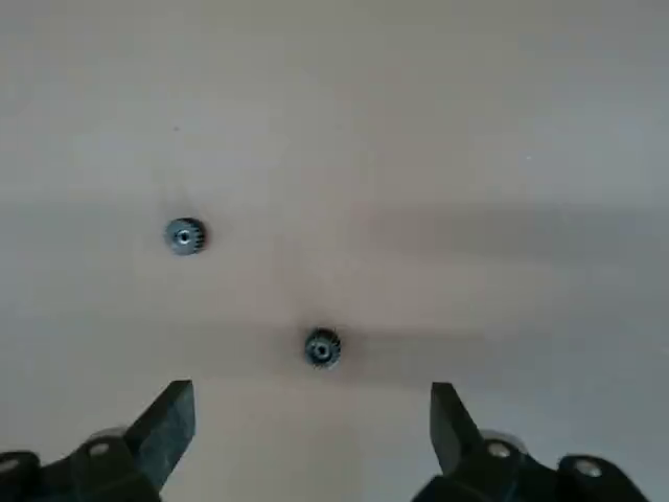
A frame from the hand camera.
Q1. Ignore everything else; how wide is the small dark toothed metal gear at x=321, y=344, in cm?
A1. approx. 2.2 cm

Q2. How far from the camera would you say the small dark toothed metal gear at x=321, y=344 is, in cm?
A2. approx. 23.8 cm

